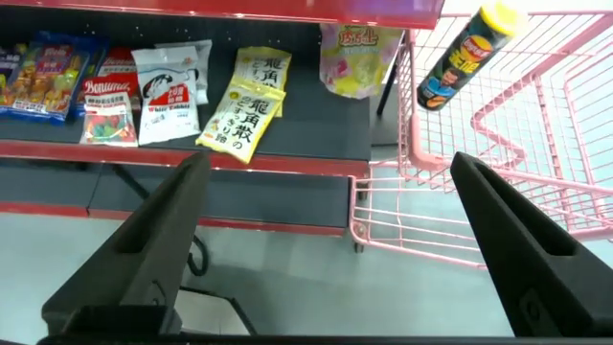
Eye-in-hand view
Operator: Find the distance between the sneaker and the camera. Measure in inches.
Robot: Sneaker not visible
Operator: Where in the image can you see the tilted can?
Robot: (460, 57)
